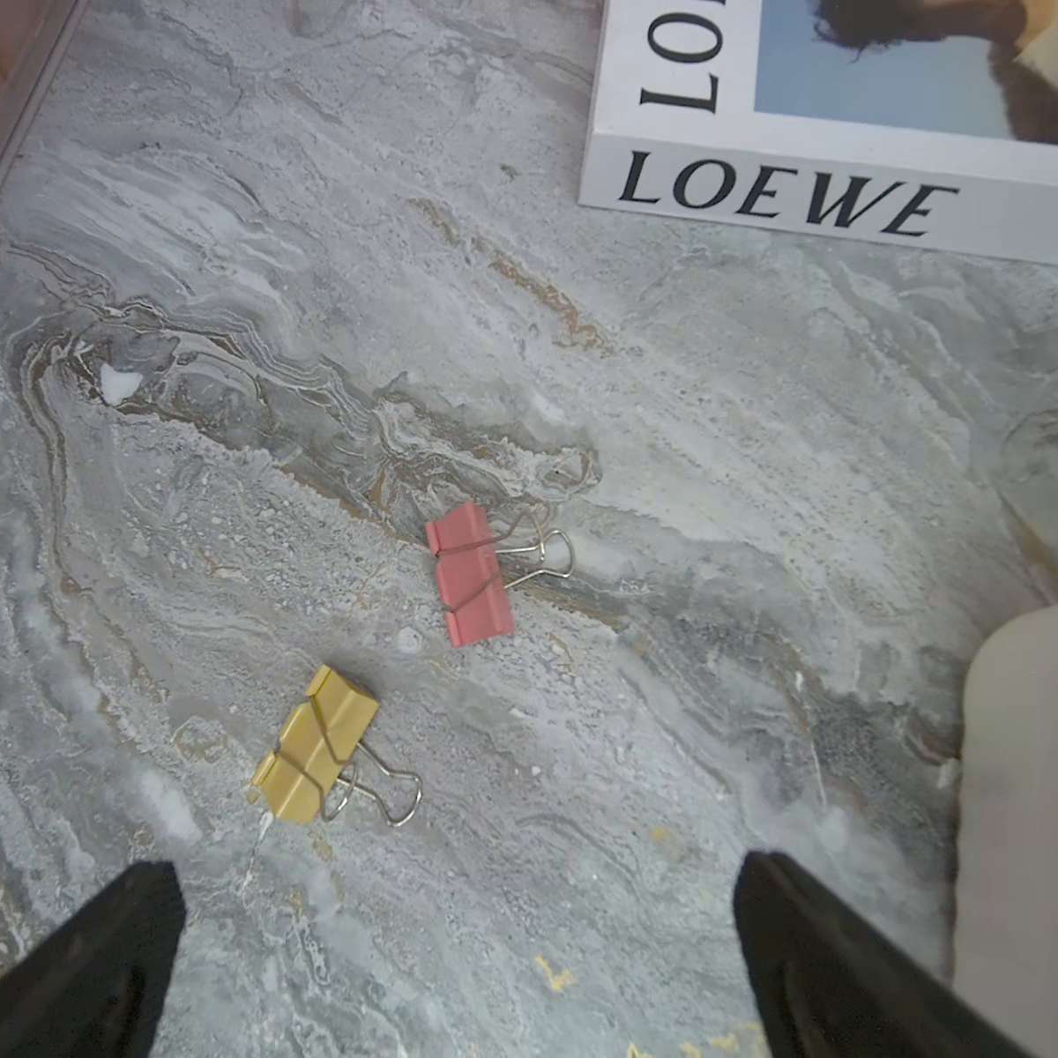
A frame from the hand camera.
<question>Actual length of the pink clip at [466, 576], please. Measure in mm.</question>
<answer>50 millimetres</answer>
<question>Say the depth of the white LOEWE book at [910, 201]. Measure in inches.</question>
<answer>9.9 inches</answer>
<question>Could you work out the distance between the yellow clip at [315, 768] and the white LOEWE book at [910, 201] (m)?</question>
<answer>0.327 metres</answer>
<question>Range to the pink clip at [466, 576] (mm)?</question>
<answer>237 millimetres</answer>
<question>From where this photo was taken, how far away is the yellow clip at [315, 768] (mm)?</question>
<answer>219 millimetres</answer>
